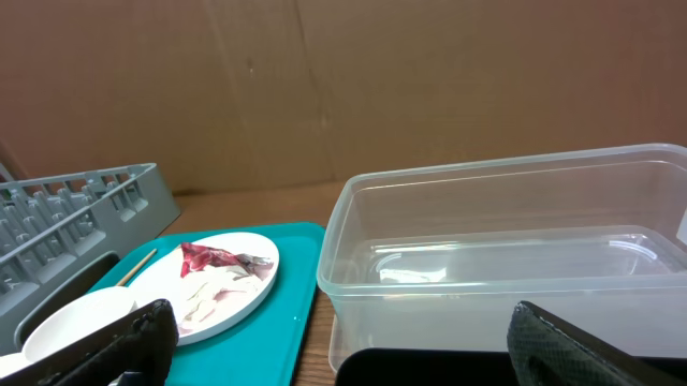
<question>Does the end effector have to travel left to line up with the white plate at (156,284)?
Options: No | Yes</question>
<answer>Yes</answer>
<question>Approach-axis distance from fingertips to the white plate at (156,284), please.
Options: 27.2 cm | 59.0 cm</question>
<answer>27.2 cm</answer>
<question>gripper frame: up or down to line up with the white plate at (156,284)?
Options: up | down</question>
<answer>down</answer>
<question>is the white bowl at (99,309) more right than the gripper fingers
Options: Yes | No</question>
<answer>No</answer>
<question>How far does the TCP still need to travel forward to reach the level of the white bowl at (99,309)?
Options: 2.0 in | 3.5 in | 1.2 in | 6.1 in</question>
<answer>6.1 in</answer>
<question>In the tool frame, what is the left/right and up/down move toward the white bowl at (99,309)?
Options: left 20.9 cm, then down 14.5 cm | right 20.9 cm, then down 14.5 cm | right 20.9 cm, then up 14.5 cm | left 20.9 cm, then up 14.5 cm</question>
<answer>left 20.9 cm, then down 14.5 cm</answer>
